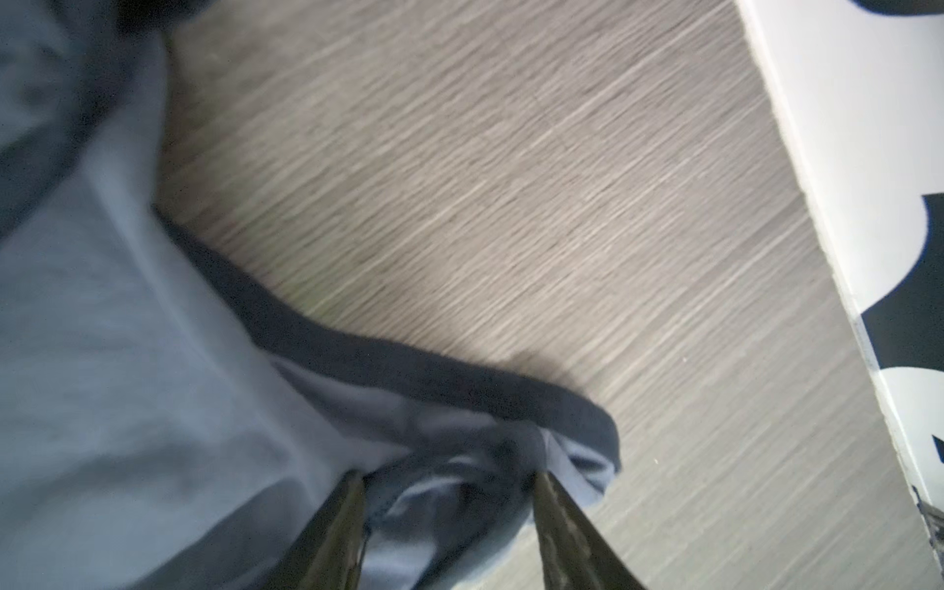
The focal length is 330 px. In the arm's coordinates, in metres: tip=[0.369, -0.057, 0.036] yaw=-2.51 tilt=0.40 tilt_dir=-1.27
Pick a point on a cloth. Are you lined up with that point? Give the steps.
Cloth: pixel (191, 412)
Spot straight below the gripper: (444, 439)
Gap right in the image ~ -0.074 m
Gap up in the image ~ 0.019 m
Image right, in the arm's axes = (cos(yaw), sin(yaw)) = (cos(-2.51), sin(-2.51)) = (-0.807, -0.590)
Image up, in the arm's axes = (-sin(yaw), cos(yaw)) = (0.590, -0.807)
Move = gap right * image right + gap up * image up = -0.074 * (-0.807, -0.590) + 0.019 * (0.590, -0.807) = (0.071, 0.028) m
New position = tip + move = (0.369, -0.057) + (0.071, 0.028) = (0.440, -0.029) m
Distance to move = sqrt(0.071**2 + 0.028**2) = 0.076 m
Lined up (within 0.02 m)? 0.076 >= 0.02, so no
